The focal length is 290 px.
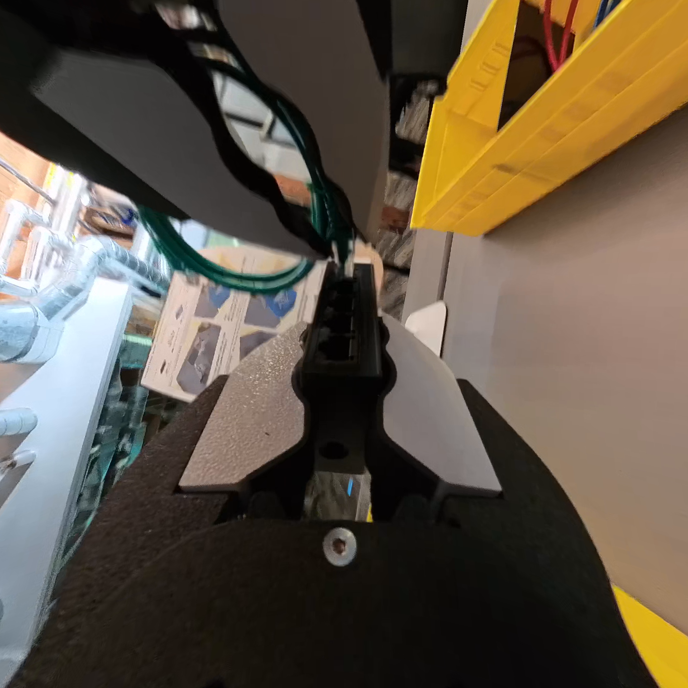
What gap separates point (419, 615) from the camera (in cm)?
4.2

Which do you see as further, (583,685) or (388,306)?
(388,306)

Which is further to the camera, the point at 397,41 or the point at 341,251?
the point at 397,41

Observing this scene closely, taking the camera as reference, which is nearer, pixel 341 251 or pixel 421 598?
pixel 421 598

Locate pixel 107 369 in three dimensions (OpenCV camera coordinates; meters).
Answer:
(-2.010, 0.215, 2.455)

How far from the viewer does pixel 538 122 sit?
0.231m

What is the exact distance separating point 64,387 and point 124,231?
206.8cm

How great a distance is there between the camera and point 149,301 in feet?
9.268

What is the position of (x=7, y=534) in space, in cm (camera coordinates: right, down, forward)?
(-256.7, 145.2, 220.1)

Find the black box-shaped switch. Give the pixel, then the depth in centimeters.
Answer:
[344, 335], 9.8 centimeters

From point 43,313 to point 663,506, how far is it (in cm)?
319.7

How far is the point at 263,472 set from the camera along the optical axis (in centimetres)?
6.5

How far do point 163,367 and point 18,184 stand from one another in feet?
11.038

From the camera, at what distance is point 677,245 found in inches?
7.76

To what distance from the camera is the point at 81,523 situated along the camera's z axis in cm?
301.3

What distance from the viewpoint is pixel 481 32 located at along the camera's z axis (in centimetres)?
34.5

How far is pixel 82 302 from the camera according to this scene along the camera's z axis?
7.924 feet

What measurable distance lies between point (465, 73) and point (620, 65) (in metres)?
0.276
